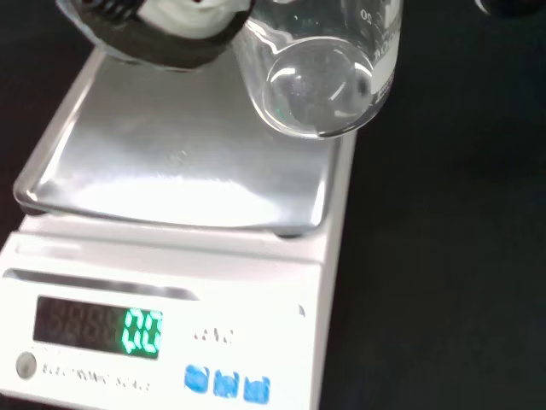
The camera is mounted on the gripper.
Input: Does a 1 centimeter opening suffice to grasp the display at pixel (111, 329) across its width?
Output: No.
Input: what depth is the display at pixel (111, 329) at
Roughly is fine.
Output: 28 centimeters.
